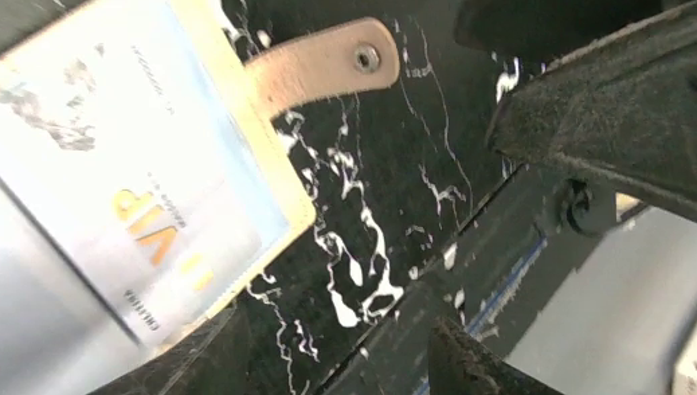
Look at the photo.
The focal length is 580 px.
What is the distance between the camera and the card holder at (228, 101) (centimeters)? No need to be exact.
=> About 19 cm.
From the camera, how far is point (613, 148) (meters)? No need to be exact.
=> Depth: 0.11 m.
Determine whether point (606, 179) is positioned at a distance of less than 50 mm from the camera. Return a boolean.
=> false
